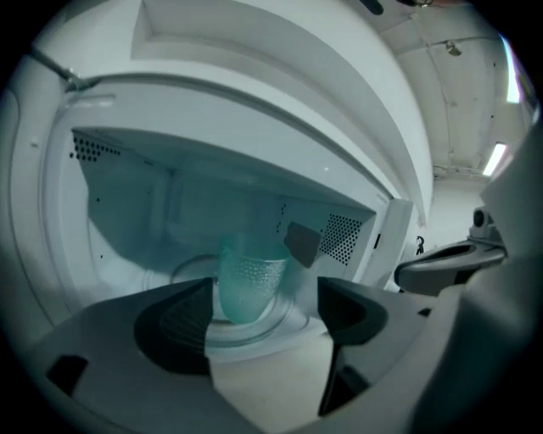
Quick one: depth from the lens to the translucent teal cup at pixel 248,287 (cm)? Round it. 11
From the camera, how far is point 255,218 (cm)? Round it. 35
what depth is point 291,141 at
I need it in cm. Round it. 7
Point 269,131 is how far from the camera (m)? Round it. 0.06
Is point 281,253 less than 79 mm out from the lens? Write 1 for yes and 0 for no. 0
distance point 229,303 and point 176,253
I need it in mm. 204
